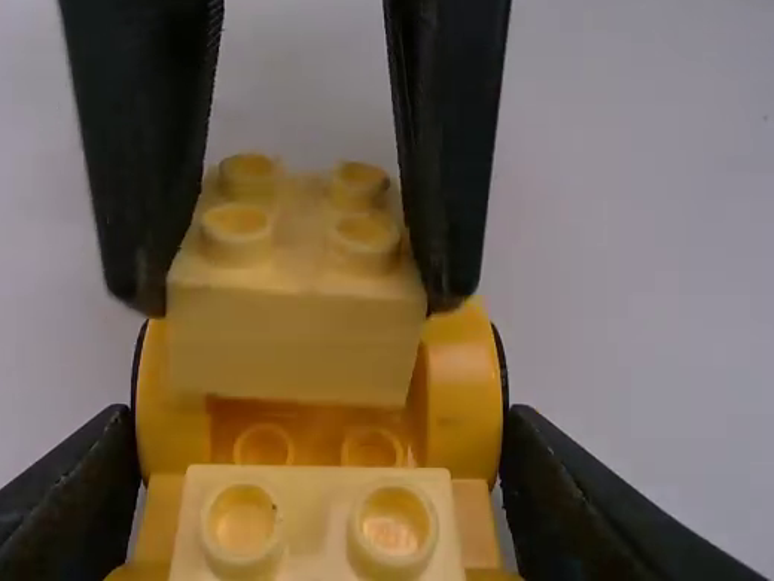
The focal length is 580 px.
does the pale yellow block at (313, 538) fall within 5 centimetres of gripper tips
Yes
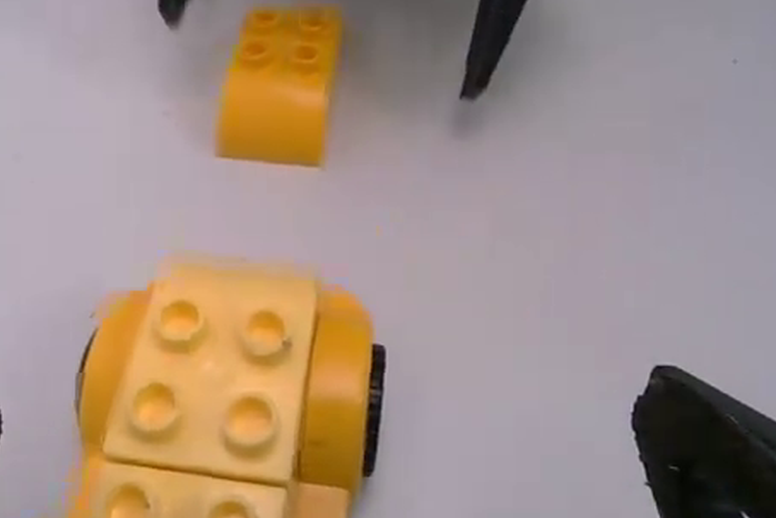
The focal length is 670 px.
does the wheeled yellow car at (211, 400) fall within 6 centimetres of gripper tips
Yes
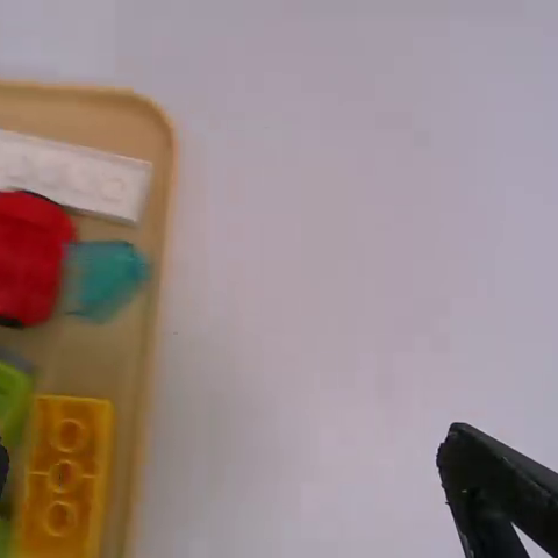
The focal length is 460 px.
does the white brick at (52, 171) fall within 8.6 centimetres of gripper tips
No
